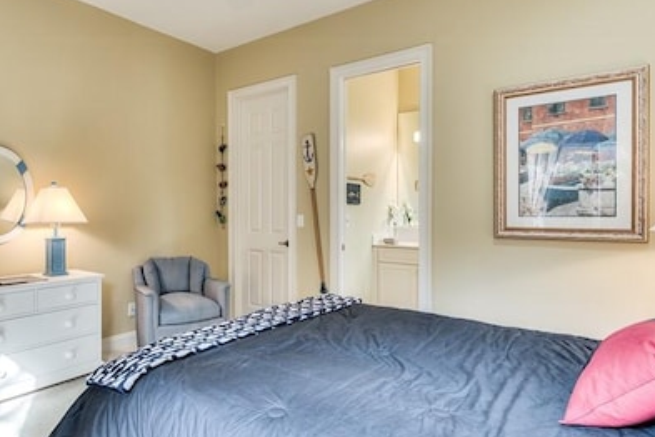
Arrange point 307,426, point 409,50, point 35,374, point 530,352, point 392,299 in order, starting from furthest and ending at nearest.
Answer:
point 392,299
point 409,50
point 35,374
point 530,352
point 307,426

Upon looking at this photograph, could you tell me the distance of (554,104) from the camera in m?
3.07

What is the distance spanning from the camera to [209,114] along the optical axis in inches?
186

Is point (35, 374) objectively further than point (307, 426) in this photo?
Yes

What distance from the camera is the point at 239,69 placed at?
182 inches

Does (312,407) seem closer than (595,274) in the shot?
Yes

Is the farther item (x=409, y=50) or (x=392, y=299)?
(x=392, y=299)

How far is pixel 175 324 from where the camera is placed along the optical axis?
11.4ft

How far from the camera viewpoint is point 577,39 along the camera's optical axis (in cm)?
302

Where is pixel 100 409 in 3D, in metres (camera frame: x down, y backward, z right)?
(0.60, -1.42, -0.72)

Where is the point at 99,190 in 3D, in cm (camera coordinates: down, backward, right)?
(-23, -370, -189)

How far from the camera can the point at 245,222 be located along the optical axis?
466cm

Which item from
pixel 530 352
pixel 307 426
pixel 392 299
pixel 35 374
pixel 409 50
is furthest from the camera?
pixel 392 299

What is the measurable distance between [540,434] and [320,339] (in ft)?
2.89

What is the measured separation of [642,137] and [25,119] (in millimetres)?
3895

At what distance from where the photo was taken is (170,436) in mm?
1257

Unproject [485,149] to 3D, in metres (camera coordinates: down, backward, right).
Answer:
(-0.46, -3.33, 1.02)

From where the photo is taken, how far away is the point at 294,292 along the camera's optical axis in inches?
168

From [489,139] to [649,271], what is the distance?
115cm

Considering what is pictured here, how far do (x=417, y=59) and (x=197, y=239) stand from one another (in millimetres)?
2601

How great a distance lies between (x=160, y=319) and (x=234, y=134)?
2.04 metres

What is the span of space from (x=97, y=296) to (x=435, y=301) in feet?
7.93

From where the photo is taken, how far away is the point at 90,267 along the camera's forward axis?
3636 millimetres
